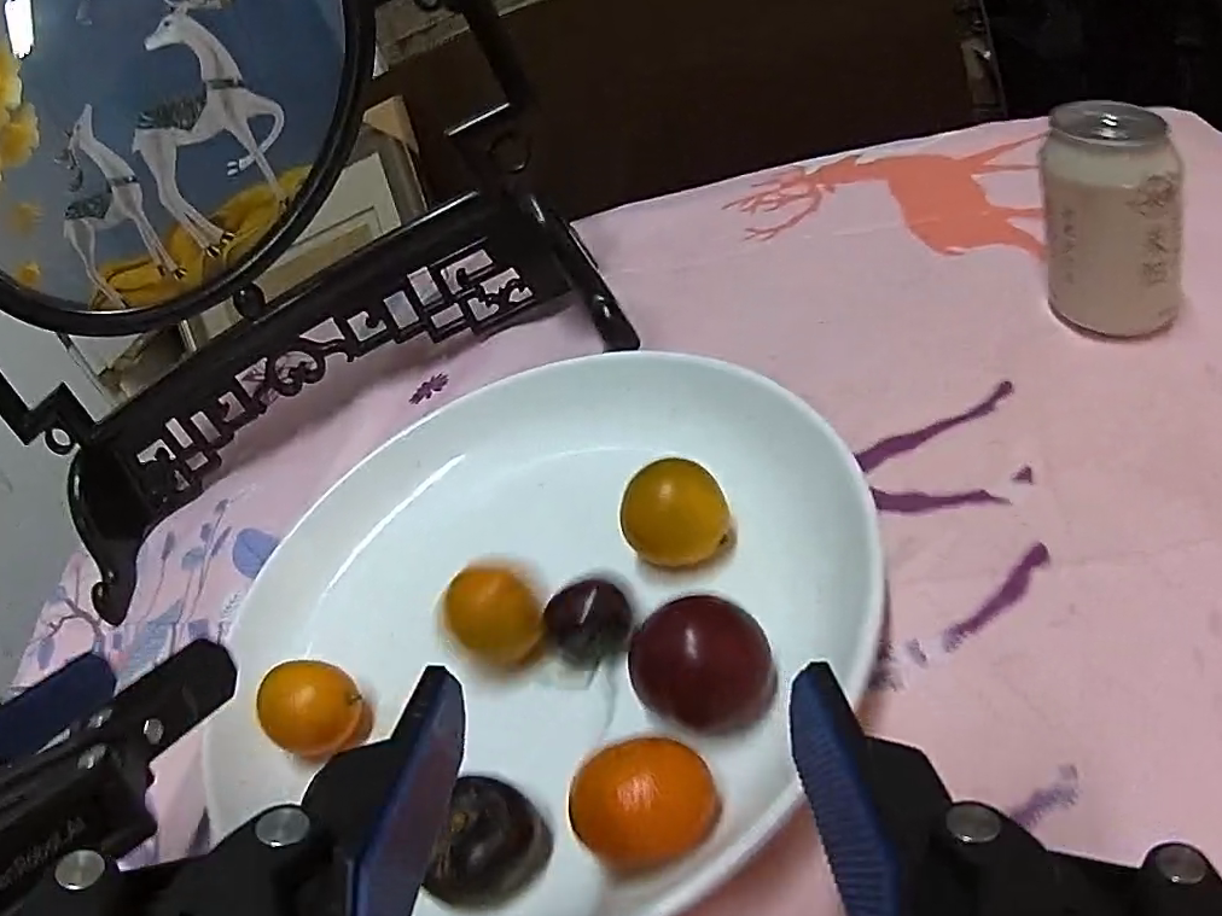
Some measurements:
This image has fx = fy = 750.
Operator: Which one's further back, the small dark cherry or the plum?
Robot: the small dark cherry
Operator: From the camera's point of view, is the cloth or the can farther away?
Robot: the can
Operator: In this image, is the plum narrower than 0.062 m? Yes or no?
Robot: yes
